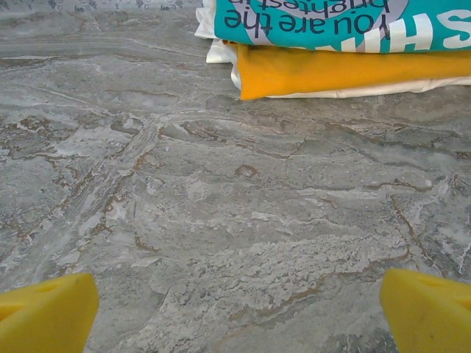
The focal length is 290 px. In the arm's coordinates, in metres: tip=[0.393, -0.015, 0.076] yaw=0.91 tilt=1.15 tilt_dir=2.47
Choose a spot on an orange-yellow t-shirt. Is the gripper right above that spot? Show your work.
Orange-yellow t-shirt: at (331, 70)
Going straight down, the gripper lands at: (239, 329)
Gap right in the picture ≈ 0.075 m
Gap up in the picture ≈ 0.172 m
Picture right, in the arm's axes = (cos(yaw), sin(yaw)) = (cos(0.91), sin(0.91)) = (0.614, 0.790)
Picture up, in the arm's axes = (-sin(yaw), cos(yaw)) = (-0.790, 0.614)
Move = gap right × picture right + gap up × picture up = 0.075 × (0.614, 0.790) + 0.172 × (-0.790, 0.614) = (-0.090, 0.165) m
New position = tip + move = (0.393, -0.015) + (-0.090, 0.165) = (0.303, 0.150) m
Distance to move = √((-0.090)² + 0.165²) = 0.188 m
Lined up (within 0.02 m)? 0.188 ≥ 0.02, so no
